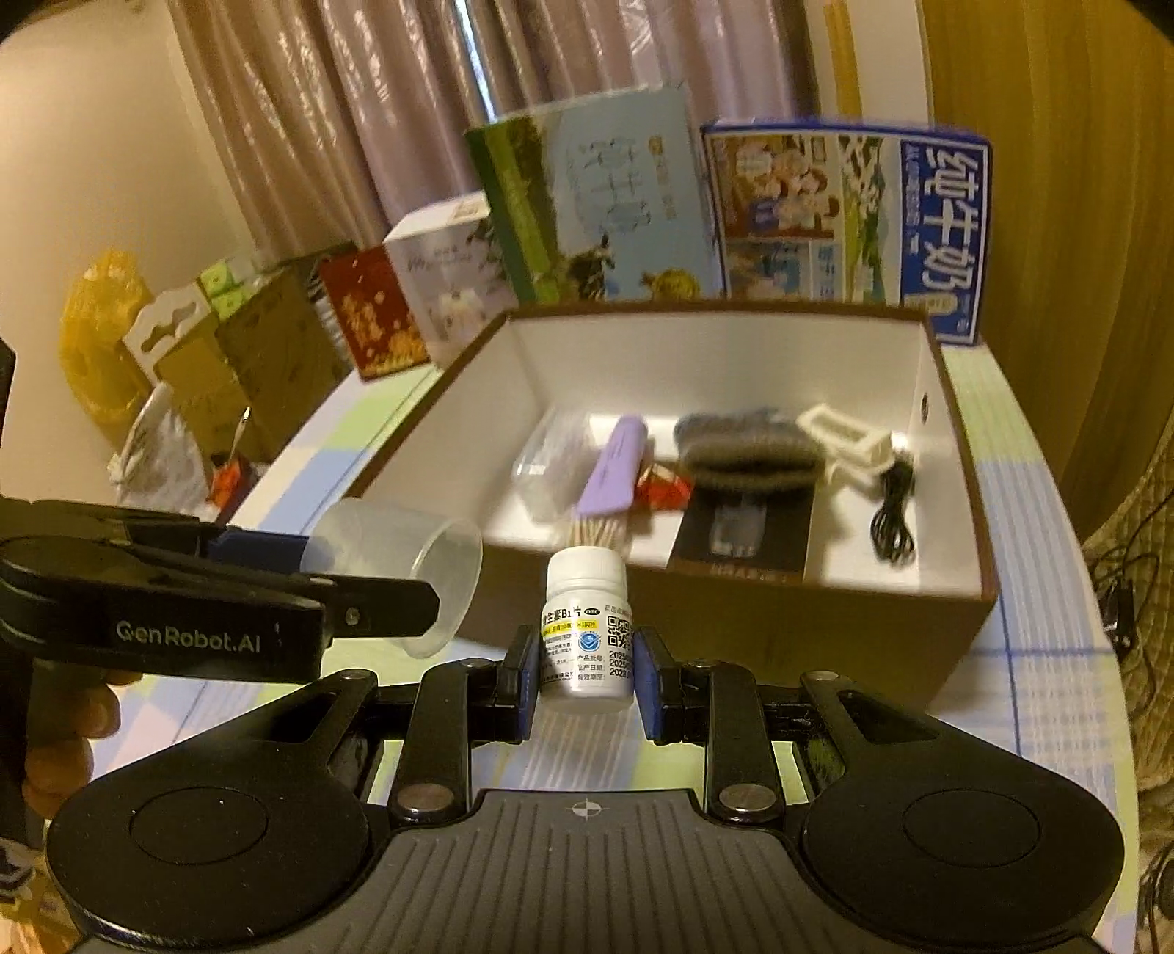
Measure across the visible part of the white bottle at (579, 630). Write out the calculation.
Real size ≈ 2.3 cm
Endpoints: (541, 630), (630, 630)
Apparent size = 630 - 541 = 89 px
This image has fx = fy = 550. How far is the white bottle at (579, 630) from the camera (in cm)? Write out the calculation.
Depth = focal length × real size / apparent size = 550 × 2.3 / 89 = 14.2 cm
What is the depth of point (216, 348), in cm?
97.8
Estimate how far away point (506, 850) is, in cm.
4.8
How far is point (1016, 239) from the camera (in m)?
0.435
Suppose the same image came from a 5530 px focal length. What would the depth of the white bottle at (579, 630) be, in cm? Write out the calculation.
Depth = focal length × real size / apparent size = 5530 × 2.3 / 89 = 142.9 cm
